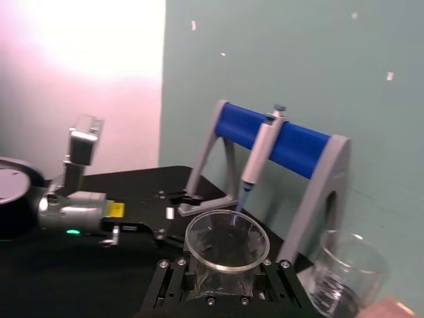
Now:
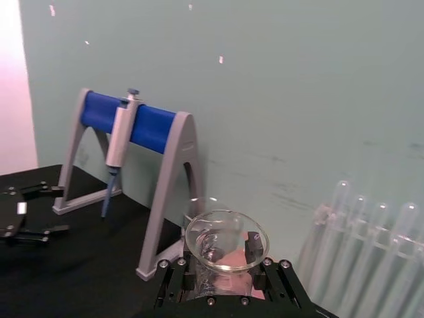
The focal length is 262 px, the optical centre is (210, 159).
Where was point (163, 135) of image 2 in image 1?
[312, 158]
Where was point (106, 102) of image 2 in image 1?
[246, 115]
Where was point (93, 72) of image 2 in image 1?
[225, 83]
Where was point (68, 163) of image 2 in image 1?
[197, 169]
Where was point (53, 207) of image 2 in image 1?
[179, 209]
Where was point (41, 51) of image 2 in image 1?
[177, 62]
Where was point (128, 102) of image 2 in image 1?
[274, 119]
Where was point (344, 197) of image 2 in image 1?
out of view
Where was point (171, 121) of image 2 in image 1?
[324, 144]
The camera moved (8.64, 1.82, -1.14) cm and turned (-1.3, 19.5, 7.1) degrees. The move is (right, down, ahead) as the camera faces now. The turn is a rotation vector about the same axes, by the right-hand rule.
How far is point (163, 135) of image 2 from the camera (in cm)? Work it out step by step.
Same point in image 1: (312, 158)
Lens distortion: small
Without the rotation = (312, 158) rotated by (1.3, -19.5, -7.1) degrees = (217, 146)
Parallax in x = 217 - 163 = 54 px
Pixels from centre = 217 - 210 = 7 px
Depth = (focal length * move right - pixels from centre * move ahead) / parallax = (262 * 8.64 - 7 * (-1.14)) / 54 = (2263.68 - (-7.98)) / 54 = 2271.66 / 54 = 42.1 cm
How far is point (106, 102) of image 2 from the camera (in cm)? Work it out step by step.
Same point in image 1: (246, 115)
Lens distortion: small
Without the rotation = (246, 115) rotated by (1.3, -19.5, -7.1) degrees = (150, 110)
Parallax in x = 150 - 106 = 44 px
Pixels from centre = 150 - 210 = -60 px
Depth = (focal length * move right - pixels from centre * move ahead) / parallax = (262 * 8.64 - (-60) * (-1.14)) / 44 = (2263.68 - 68.4) / 44 = 2195.28 / 44 = 49.9 cm
